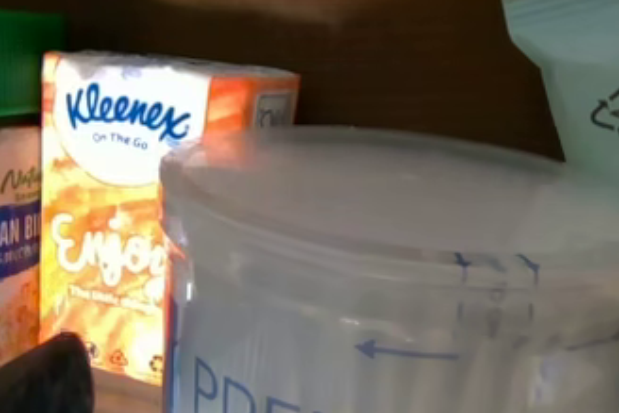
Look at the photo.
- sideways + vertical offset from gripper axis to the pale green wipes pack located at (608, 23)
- Go 4.6 centimeters right and 4.8 centimeters up.
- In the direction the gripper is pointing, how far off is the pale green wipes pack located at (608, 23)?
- Still 4.1 centimeters.
